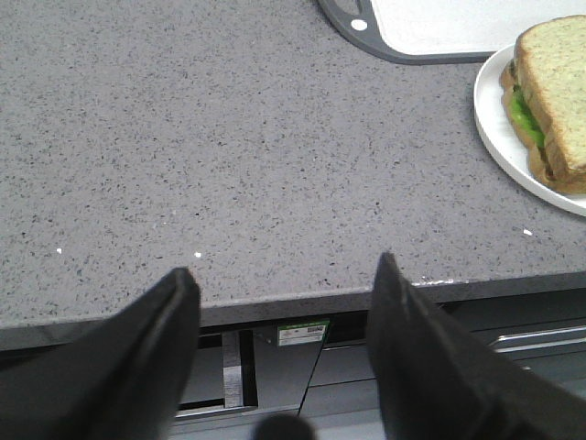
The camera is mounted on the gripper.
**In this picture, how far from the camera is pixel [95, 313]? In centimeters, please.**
27.3

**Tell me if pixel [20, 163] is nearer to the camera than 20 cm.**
no

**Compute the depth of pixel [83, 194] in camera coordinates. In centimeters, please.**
31.8

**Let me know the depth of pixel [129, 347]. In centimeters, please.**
7.6

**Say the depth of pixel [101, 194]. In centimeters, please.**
31.8

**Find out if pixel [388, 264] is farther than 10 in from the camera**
no

